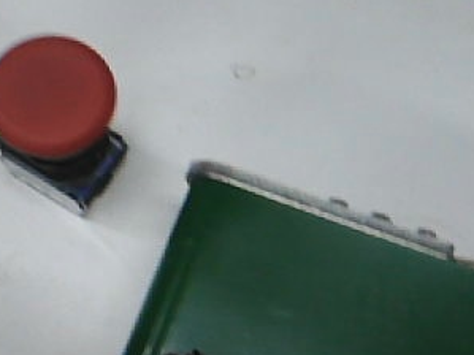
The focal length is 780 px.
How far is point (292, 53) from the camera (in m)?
0.317
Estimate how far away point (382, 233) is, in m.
0.228
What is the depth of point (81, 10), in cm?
31.7
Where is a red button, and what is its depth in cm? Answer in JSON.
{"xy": [51, 89], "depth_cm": 22.8}
